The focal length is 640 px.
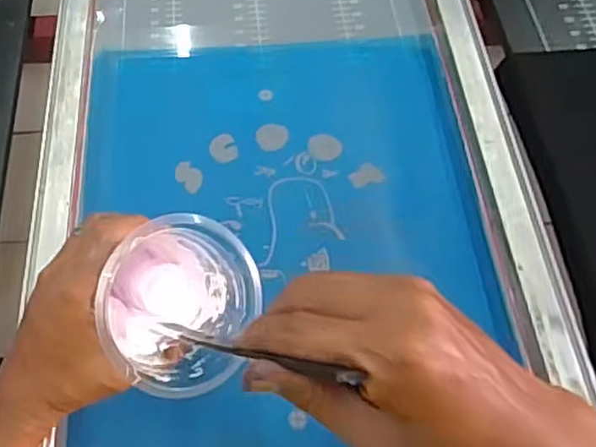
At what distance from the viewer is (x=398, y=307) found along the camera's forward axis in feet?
0.906

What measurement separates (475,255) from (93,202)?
36.8 centimetres

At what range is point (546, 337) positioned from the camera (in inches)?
23.93

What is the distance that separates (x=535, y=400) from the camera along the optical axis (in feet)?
1.007

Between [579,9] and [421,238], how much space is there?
37.1 cm

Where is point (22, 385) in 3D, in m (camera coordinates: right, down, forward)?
(-0.162, 0.095, 0.376)

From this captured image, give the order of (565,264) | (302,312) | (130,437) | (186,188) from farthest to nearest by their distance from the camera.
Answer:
(565,264)
(186,188)
(130,437)
(302,312)

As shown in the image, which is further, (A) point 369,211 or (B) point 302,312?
(A) point 369,211

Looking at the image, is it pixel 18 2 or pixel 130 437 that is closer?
pixel 130 437

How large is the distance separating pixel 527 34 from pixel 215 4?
36.2cm

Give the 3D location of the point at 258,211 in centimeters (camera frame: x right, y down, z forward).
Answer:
(-4.1, -1.4, 64.4)

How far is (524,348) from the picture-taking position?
61.8cm

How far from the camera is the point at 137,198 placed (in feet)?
2.079

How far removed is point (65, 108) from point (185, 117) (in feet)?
0.428

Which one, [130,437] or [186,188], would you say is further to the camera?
[186,188]

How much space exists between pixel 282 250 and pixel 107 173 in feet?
0.628

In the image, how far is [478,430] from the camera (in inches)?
10.98

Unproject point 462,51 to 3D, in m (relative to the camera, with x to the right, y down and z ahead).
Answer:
(0.176, -0.192, 0.728)

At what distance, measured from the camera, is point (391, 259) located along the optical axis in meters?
0.655

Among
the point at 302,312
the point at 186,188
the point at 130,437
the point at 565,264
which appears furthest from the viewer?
the point at 565,264

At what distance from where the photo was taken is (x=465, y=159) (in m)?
0.696

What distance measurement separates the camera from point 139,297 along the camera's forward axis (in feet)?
1.346

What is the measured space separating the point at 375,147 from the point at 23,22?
44.1 cm
